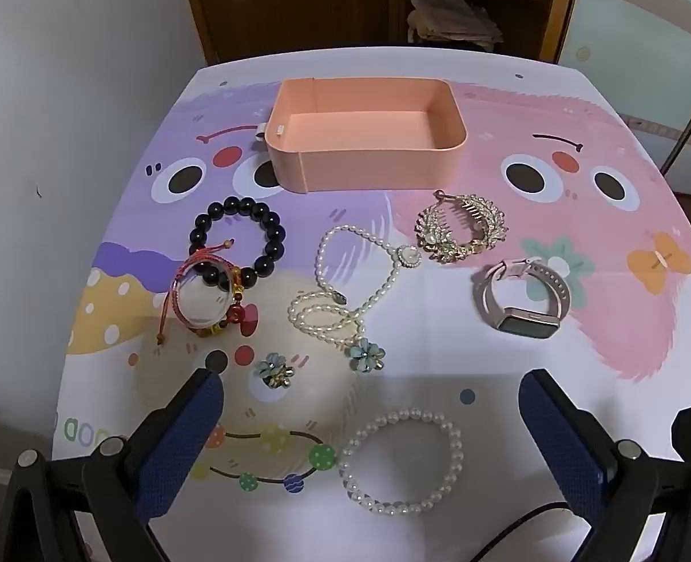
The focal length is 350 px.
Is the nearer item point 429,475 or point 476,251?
point 429,475

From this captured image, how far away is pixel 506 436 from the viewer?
195mm

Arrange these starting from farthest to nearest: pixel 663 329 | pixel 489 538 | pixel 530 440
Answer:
pixel 663 329 → pixel 530 440 → pixel 489 538

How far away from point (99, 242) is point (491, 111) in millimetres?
989

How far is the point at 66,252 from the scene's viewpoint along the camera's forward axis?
682 millimetres

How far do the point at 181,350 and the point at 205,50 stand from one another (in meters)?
1.615

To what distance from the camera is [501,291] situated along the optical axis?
24.6 centimetres

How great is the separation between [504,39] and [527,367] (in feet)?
3.912

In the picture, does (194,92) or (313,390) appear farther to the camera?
(194,92)

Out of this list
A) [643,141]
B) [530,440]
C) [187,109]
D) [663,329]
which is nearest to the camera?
[530,440]

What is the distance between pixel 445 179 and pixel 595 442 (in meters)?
0.260

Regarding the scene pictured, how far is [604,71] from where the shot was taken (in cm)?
72.1

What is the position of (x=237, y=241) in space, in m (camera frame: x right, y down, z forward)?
(-0.092, -0.033, 0.286)

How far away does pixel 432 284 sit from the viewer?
254mm

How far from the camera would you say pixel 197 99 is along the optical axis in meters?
0.422

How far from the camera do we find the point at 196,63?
125.0 cm

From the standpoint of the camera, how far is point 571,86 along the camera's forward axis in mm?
404

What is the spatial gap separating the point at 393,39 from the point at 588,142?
4.241 ft

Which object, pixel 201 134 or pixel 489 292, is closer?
pixel 489 292

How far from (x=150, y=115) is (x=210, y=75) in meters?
0.760

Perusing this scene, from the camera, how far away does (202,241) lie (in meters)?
0.280

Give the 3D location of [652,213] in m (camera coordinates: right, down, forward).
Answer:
(0.340, -0.073, 0.275)

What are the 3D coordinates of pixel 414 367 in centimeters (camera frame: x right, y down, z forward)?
(4.5, 5.7, 22.4)
